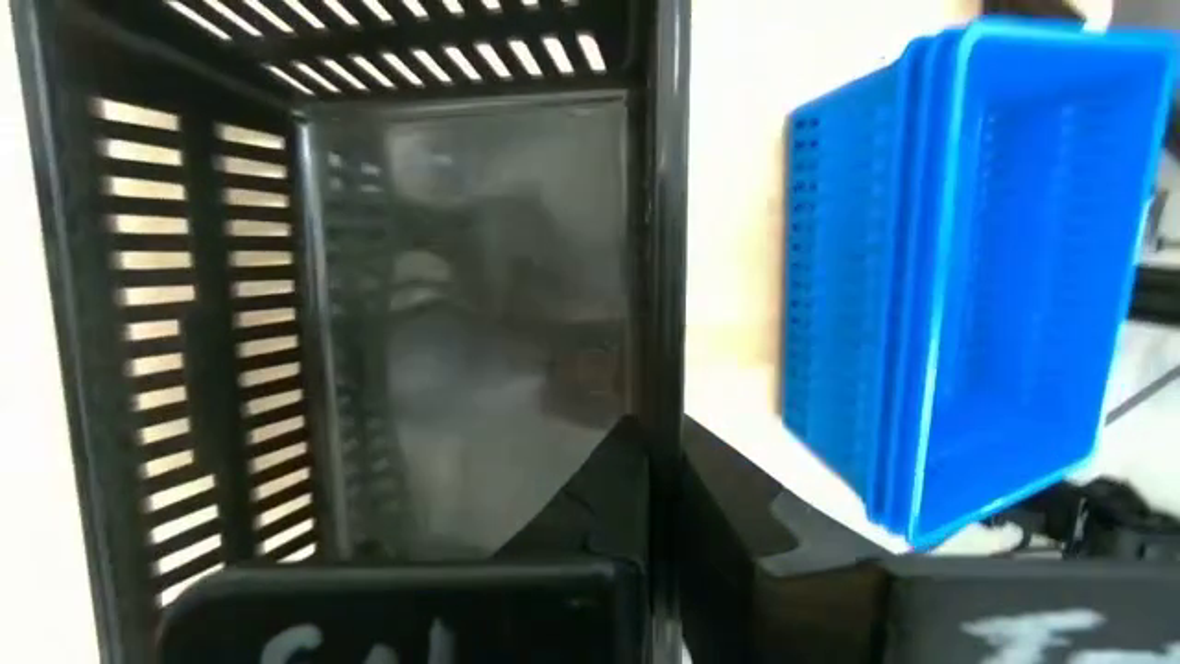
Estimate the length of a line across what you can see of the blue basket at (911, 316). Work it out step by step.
Physical size ≈ 13.3 cm
Opposite edges: (787, 264), (1126, 299)
Size in the image = √((1126 - 787)² + (299 - 264)²) = 341 px
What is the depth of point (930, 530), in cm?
18.7
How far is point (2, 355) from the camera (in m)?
0.148
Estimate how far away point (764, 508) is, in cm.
6.9
